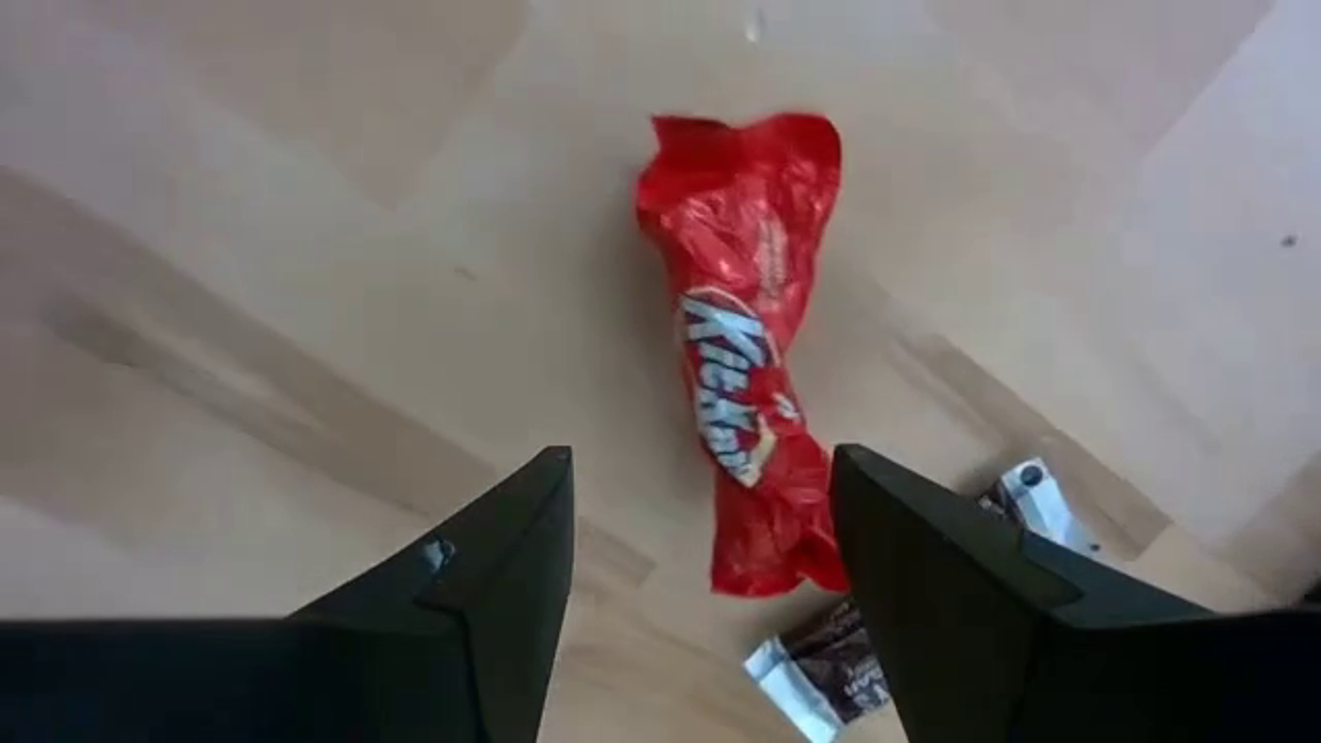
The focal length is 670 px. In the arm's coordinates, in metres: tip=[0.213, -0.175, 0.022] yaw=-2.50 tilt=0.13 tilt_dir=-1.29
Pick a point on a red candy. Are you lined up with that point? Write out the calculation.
Red candy: pixel (744, 372)
Spot straight below the gripper: (718, 473)
Error right in the image ≈ 0.004 m
Error up in the image ≈ 0.017 m
Image right, in the arm's axes = (cos(yaw), sin(yaw)) = (cos(-2.50), sin(-2.50)) = (-0.801, -0.598)
Image up, in the arm's axes = (-sin(yaw), cos(yaw)) = (0.598, -0.801)
Move = error right × image right + error up × image up = 0.004 × (-0.801, -0.598) + 0.017 × (0.598, -0.801) = (0.007, -0.016) m
New position = tip + move = (0.213, -0.175) + (0.007, -0.016) = (0.220, -0.191) m
Distance to move = √(0.007² + (-0.016)²) = 0.017 m
Lined up (within 0.02 m)? 0.017 < 0.02, so yes
